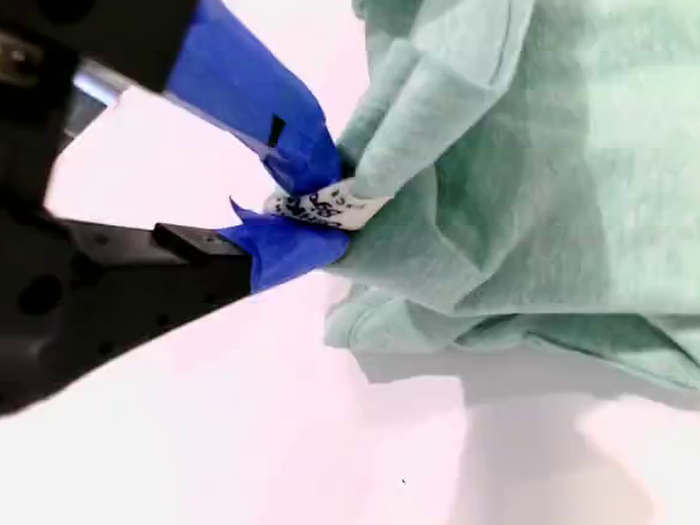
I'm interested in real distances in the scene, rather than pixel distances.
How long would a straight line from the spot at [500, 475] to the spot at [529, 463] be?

0.009 meters

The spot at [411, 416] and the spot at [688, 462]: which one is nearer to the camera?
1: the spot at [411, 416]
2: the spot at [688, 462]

2

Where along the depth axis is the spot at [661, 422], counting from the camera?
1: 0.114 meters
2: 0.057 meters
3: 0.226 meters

1

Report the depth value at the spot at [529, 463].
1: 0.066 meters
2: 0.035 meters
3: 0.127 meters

3

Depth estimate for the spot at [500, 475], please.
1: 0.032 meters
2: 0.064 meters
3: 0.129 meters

3

